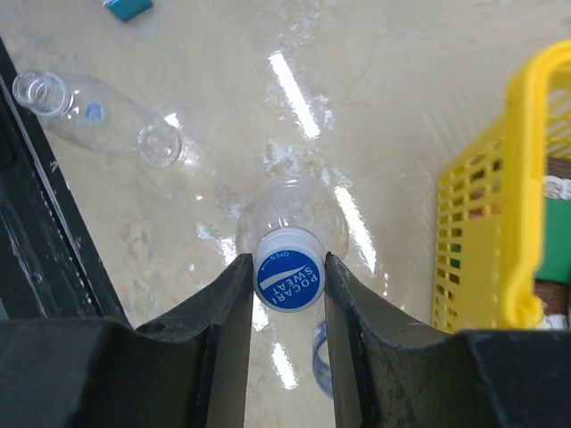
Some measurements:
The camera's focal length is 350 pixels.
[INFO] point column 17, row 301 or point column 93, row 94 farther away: point column 17, row 301
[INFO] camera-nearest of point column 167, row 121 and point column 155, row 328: point column 155, row 328
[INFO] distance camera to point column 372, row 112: 0.428 m
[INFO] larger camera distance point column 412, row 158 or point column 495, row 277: point column 412, row 158
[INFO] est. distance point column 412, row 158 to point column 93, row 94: 0.342 m
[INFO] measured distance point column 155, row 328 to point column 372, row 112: 0.406 m
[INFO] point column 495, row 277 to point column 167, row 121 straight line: 0.403 m
